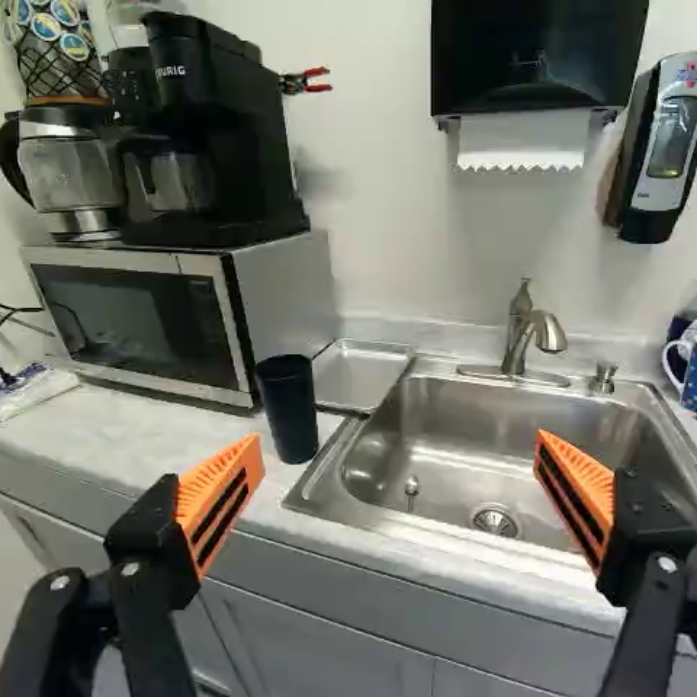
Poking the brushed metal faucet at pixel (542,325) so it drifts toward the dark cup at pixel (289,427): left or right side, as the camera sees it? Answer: right
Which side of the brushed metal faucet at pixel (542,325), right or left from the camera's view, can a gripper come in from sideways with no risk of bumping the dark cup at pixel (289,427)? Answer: right
